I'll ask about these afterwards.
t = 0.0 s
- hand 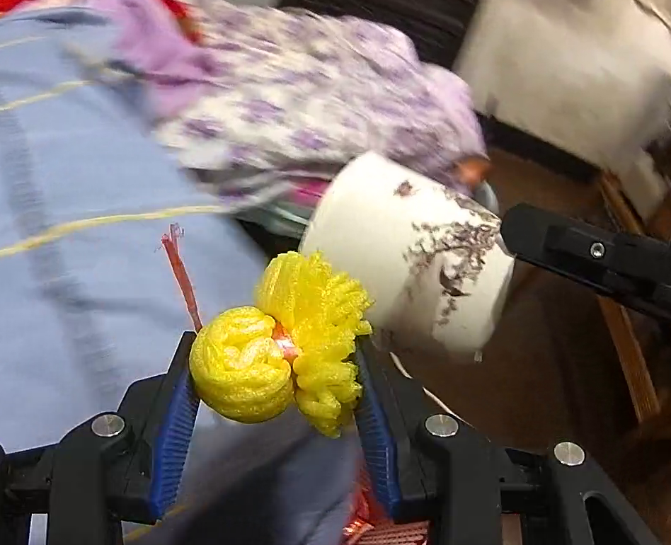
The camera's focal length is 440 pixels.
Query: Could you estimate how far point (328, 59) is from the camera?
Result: 86.5 centimetres
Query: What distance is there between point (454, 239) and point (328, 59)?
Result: 83.3 centimetres
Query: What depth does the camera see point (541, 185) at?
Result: 166.8 centimetres
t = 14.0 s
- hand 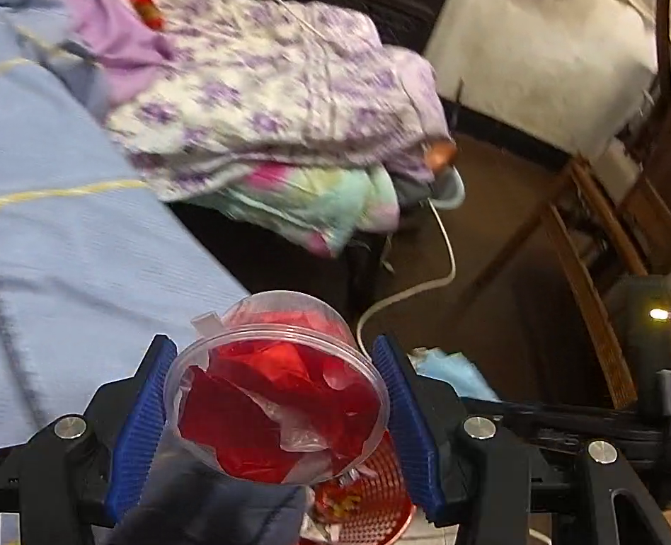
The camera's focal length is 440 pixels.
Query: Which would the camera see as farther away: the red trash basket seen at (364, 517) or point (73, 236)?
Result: the red trash basket seen at (364, 517)
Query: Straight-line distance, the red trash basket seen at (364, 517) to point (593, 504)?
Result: 56.9 centimetres
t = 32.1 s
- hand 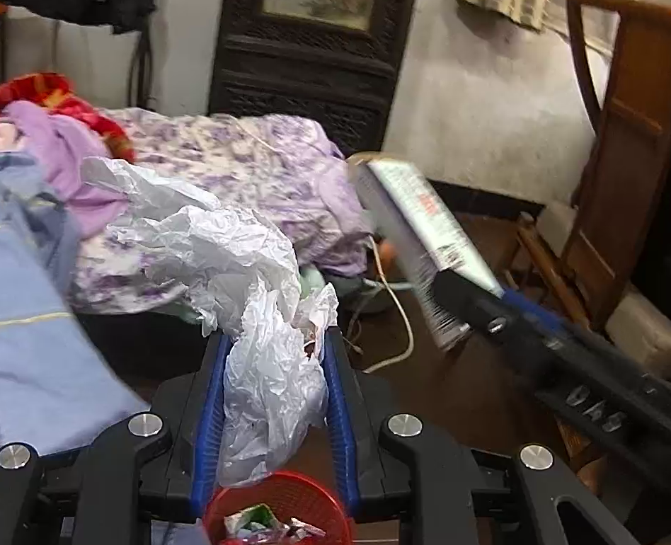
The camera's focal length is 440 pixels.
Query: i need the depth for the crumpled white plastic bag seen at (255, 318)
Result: 10.6 centimetres
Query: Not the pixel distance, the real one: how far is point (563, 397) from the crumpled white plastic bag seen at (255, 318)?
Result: 9.4 centimetres
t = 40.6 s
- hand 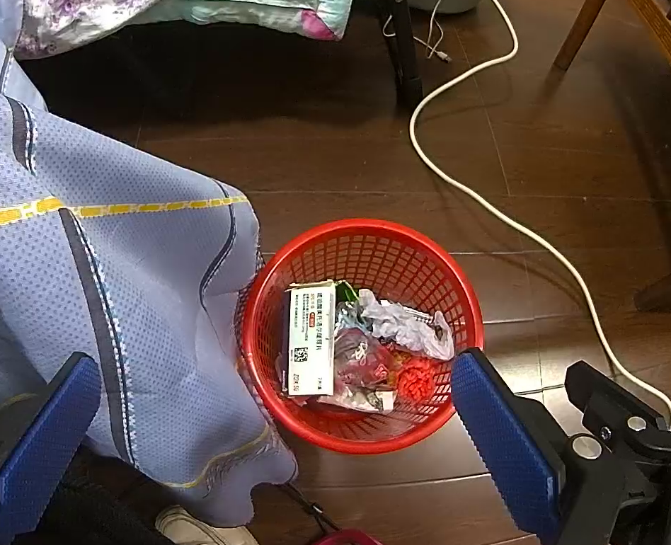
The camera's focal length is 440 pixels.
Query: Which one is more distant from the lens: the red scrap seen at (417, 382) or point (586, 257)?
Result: point (586, 257)
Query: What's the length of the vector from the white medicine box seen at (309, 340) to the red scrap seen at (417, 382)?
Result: 11.0 centimetres
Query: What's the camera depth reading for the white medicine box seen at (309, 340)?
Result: 39.5 centimetres
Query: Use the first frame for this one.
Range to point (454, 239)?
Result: 16.2 centimetres
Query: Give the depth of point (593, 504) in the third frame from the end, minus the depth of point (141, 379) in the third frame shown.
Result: -79.9 centimetres
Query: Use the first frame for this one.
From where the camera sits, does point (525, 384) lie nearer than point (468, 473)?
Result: nope
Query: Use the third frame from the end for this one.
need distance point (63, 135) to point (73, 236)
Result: 8.4 centimetres
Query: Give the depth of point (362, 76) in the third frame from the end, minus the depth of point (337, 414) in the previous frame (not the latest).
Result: 50.5 centimetres
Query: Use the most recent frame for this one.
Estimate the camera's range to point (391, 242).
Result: 41.6 centimetres
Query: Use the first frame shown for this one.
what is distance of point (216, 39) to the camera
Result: 83.3 centimetres
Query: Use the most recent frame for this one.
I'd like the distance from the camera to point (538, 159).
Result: 67.2 centimetres
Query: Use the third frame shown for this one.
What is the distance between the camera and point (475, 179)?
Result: 185.3 centimetres
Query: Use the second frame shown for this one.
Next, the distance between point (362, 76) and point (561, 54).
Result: 141.9 centimetres
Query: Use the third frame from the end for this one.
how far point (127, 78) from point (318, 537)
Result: 68.1 centimetres
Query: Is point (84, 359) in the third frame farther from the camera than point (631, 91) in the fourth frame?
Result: nope
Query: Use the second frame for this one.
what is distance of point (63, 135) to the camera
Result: 21.1 centimetres
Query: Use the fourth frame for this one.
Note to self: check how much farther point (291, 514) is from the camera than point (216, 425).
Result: 26.9 centimetres
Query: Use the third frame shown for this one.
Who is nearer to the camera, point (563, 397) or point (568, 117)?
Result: point (563, 397)
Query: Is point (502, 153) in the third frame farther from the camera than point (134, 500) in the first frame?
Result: yep
